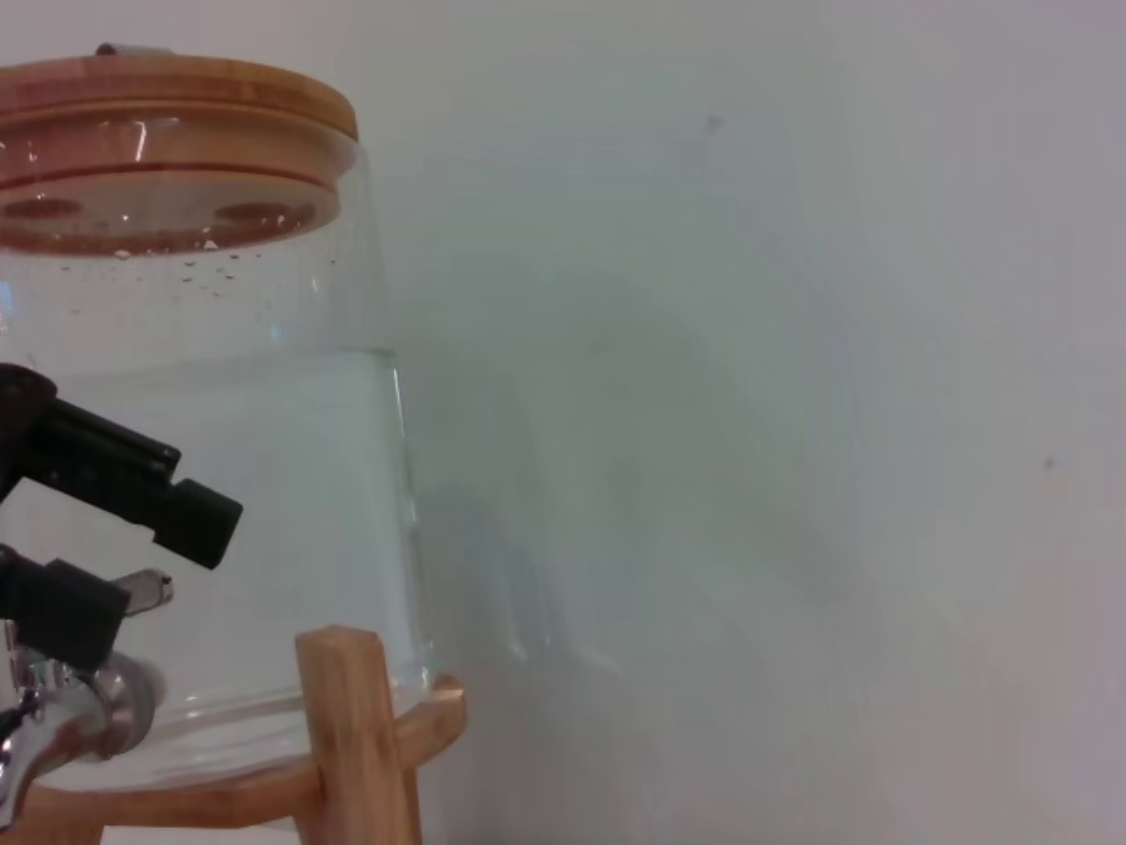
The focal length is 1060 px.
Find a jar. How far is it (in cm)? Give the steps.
Pixel: (194, 286)
Endpoints: (157, 55), (233, 769)
Span in the image = √((233 - 157)² + (769 - 55)²) = 718 px
Actual span ≈ 21.9 cm
Distance = focal length · actual span / span in the image = 1060 · 21.9 / 718 = 32.3 cm
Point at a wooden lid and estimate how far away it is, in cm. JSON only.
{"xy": [44, 88], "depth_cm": 31.1}
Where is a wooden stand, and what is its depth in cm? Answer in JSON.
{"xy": [349, 793], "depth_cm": 31.8}
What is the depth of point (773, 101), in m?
0.417
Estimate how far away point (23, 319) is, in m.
0.333
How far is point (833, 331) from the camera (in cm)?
41.4
